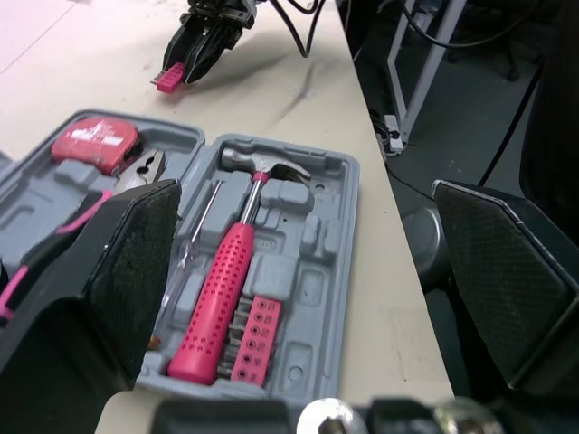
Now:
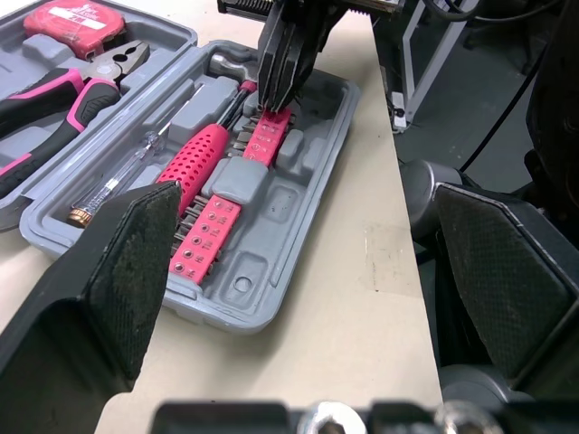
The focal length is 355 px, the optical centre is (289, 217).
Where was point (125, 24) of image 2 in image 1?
[138, 134]
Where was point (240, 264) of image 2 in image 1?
[289, 354]
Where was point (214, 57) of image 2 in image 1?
[224, 152]
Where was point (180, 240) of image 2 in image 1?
[237, 346]
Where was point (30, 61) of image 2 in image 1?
[63, 187]
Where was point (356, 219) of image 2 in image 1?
[378, 286]
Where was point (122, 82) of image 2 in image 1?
hidden
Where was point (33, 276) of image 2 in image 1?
hidden
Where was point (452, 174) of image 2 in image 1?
hidden
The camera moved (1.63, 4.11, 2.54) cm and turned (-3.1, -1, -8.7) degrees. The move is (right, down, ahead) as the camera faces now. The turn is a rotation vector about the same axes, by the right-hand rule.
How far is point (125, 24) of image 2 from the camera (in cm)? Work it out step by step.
Same point in image 1: (138, 134)
Lens distortion: small
Corrected for the turn = (138, 134) rotated by (3.1, 1, 8.7) degrees = (159, 92)
Shift in y = 92 - 24 = 68 px
Pixels from centre = 92 - 217 = -125 px
Depth = (focal length · move down - pixels from centre · move ahead) / shift = (355 · 4.11 - (-125) · 2.54) / 68 = (1459.05 - (-317.5)) / 68 = 1776.55 / 68 = 26.1 cm
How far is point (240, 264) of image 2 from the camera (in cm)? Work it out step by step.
Same point in image 1: (289, 354)
Lens distortion: small
Corrected for the turn = (289, 354) rotated by (3.1, 1, 8.7) degrees = (276, 331)
Shift in y = 331 - 264 = 67 px
Pixels from centre = 331 - 217 = 114 px
Depth = (focal length · move down - pixels from centre · move ahead) / shift = (355 · 4.11 - 114 · 2.54) / 67 = (1459.05 - 289.56) / 67 = 1169.49 / 67 = 17.5 cm
